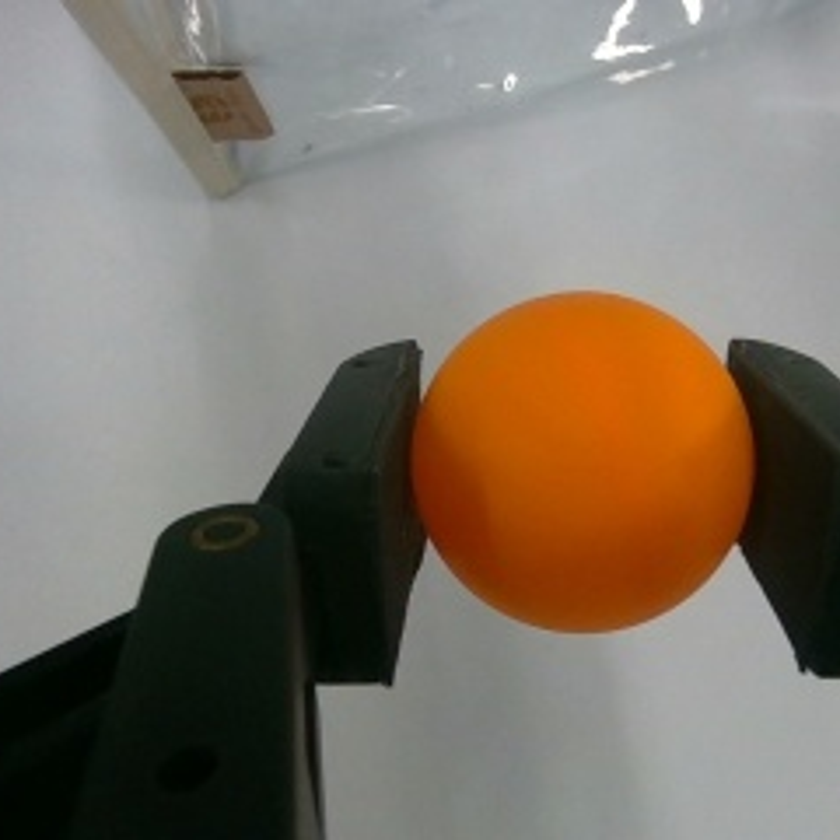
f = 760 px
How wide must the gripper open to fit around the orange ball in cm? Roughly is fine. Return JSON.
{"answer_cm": 4}
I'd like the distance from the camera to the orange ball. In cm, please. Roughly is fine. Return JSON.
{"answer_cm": 9}
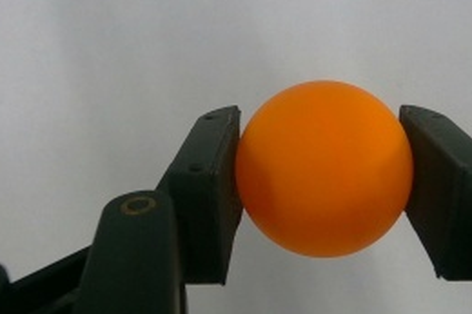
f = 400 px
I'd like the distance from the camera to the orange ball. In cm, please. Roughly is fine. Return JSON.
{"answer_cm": 9}
